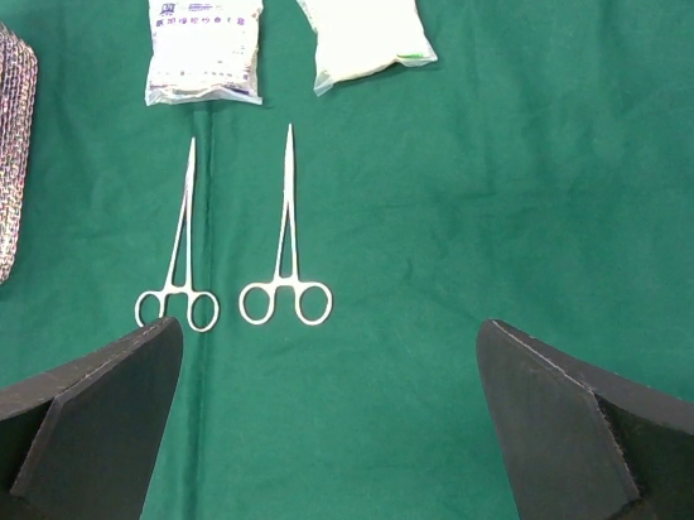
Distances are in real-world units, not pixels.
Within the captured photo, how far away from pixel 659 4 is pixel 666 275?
190 millimetres

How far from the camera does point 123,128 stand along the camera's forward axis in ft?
1.399

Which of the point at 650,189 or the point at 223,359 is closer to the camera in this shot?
the point at 650,189

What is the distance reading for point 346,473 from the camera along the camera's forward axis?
34.3 centimetres

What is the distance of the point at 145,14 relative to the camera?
440 millimetres

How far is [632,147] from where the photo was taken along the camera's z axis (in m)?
0.337

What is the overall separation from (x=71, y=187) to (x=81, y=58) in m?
0.124

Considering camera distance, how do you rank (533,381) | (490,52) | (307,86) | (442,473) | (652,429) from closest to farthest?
(652,429), (533,381), (442,473), (490,52), (307,86)

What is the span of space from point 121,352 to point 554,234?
0.300 m

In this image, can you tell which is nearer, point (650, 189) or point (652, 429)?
point (652, 429)

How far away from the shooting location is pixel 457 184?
35.8 centimetres

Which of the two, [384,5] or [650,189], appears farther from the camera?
[384,5]

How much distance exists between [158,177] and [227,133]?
7.0 cm

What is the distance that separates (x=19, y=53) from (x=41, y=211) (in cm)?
14.3

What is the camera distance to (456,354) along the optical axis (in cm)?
34.0

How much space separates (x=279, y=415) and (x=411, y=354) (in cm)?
10.6

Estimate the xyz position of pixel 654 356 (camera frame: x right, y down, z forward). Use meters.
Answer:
(0.192, 0.061, 0.315)

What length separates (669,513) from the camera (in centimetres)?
6.4

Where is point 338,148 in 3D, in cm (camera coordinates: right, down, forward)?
(-0.6, -8.6, 38.1)

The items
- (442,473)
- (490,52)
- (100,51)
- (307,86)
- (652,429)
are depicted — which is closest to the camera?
(652,429)

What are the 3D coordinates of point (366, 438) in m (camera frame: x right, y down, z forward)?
(0.013, 0.124, 0.344)

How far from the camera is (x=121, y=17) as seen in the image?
44.5 centimetres

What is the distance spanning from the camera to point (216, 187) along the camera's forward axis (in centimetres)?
39.8
